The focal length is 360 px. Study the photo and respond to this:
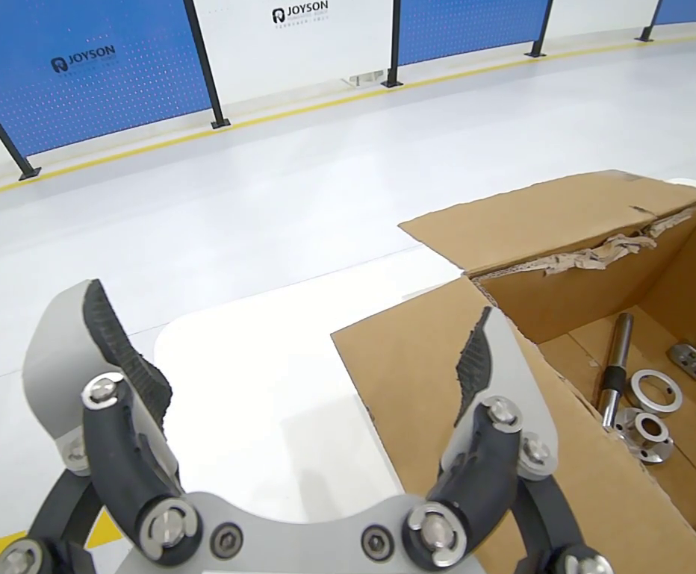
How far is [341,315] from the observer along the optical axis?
1.583 ft

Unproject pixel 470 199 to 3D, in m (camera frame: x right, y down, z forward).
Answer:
(0.588, -0.424, 1.828)

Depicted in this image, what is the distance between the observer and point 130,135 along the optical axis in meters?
2.362

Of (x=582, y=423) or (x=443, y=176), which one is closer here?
(x=582, y=423)

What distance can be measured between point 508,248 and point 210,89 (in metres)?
2.694

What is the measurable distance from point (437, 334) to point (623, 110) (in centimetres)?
311.1

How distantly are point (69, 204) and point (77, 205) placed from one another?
68 mm

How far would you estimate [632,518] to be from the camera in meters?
0.186

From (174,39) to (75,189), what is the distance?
3.764 ft

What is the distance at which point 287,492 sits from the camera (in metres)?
0.331

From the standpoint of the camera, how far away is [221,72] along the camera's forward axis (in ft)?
7.788

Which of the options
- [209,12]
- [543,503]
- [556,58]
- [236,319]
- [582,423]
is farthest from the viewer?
[556,58]

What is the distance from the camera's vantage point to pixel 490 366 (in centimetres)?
10.3

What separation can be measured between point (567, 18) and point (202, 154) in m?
3.334

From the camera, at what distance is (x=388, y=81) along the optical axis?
296.2 centimetres

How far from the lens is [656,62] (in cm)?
322.6

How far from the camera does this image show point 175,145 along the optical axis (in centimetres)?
231.0

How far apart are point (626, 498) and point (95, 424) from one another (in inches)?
9.78

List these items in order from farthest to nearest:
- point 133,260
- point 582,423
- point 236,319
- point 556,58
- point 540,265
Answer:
point 556,58
point 133,260
point 236,319
point 540,265
point 582,423

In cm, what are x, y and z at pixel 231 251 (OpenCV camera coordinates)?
(-52.0, -16.2, 156.3)

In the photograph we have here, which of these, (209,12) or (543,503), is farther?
(209,12)

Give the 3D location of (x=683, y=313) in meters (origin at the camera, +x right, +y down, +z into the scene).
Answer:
(0.393, 0.030, 0.447)

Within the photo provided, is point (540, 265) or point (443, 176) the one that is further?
point (443, 176)
